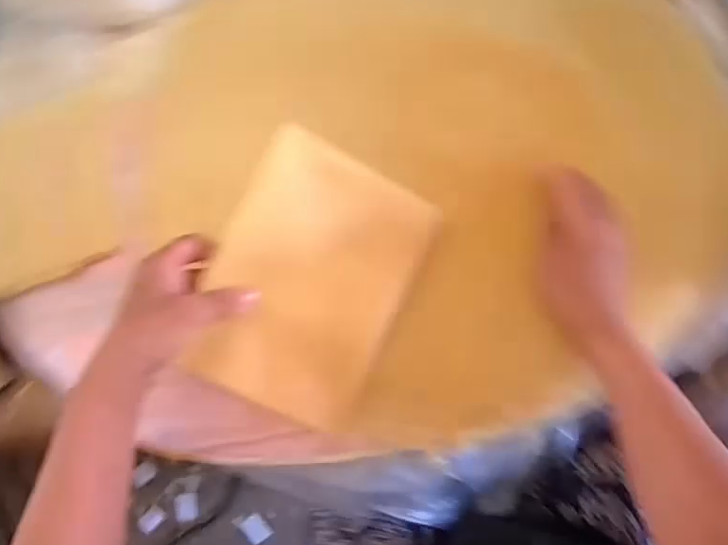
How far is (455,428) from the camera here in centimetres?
45.0

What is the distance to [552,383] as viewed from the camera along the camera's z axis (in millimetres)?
456

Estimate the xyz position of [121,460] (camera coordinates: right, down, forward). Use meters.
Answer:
(-0.151, 0.116, 0.326)

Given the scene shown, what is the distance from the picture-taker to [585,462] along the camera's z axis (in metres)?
0.49

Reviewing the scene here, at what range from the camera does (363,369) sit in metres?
0.43

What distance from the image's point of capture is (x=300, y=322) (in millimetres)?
415

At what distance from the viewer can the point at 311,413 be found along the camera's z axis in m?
0.42

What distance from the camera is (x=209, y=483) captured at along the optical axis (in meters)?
0.92

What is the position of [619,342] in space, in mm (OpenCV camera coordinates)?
(185, 50, 391)

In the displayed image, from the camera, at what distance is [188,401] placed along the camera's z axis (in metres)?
0.44

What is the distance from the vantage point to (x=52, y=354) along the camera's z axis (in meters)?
0.46
